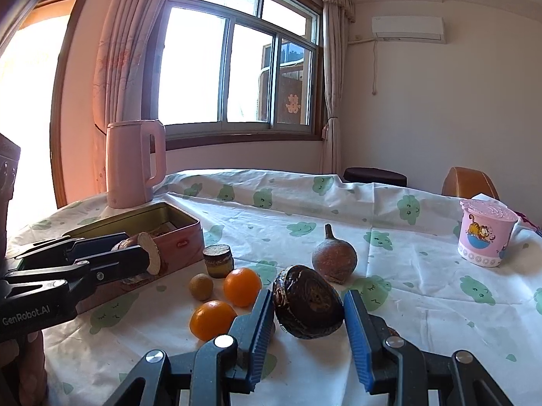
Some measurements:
1. Distance of the brown pear-shaped fruit at (335, 258) from the lens (cm)?
About 24.1cm
2. Which object lies further away from the lens, the dark wrinkled fruit at (307, 306) or the pink cartoon cup?
The pink cartoon cup
3. Estimate the camera's range to the pink jug at (129, 181). (Unit: cm)
About 44.9cm
4. I'm curious how wide the dark wrinkled fruit at (307, 306) is. (Unit: cm)
About 3.9cm
5. How long would a straight line from the dark wrinkled fruit at (307, 306) to the pink cartoon cup at (488, 224) be (cm)?
About 30.9cm
